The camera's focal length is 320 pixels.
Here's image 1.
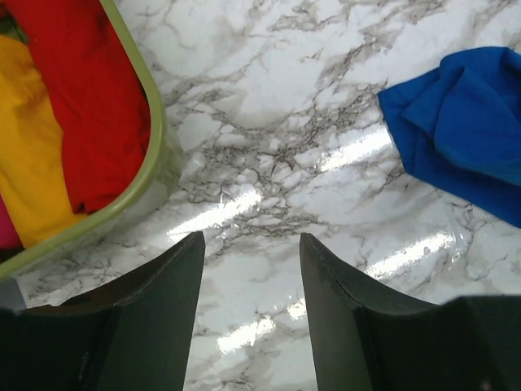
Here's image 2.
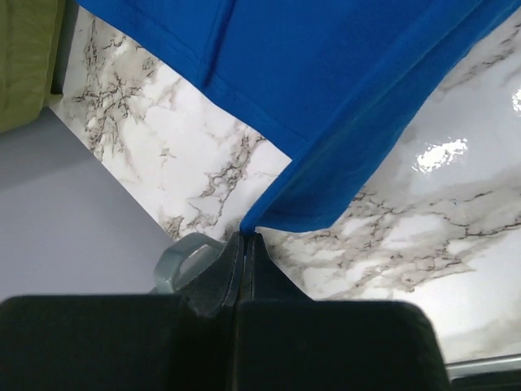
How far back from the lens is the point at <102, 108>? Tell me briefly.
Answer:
291 millimeters.
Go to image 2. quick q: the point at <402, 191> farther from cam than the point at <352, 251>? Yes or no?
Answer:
no
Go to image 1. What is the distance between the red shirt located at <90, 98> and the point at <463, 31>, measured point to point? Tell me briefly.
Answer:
Around 452 millimeters.
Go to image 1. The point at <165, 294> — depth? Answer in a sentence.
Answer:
I'd estimate 92 millimeters.
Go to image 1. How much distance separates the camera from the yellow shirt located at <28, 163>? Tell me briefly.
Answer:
292 millimeters.
